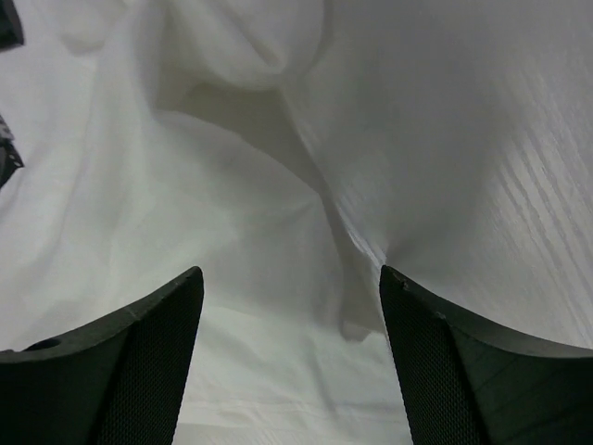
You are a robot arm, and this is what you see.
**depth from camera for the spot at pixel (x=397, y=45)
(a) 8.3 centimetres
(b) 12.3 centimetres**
b

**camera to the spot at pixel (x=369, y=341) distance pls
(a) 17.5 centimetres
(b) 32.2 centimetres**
a

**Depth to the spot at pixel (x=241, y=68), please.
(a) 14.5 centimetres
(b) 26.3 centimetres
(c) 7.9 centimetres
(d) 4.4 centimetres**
a

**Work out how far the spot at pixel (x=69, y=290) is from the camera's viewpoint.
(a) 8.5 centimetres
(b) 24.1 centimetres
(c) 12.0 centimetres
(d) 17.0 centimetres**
b

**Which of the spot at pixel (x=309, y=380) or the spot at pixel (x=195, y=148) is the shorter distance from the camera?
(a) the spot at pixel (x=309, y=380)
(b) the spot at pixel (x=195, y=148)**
b

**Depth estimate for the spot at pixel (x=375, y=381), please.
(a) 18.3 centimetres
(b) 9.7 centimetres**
a

